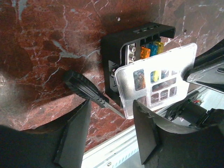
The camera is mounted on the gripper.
Which way should the end effector shift to line up with the black-handled screwdriver @ <82, 85>, left or right?
(A) left (B) right
=> (A) left
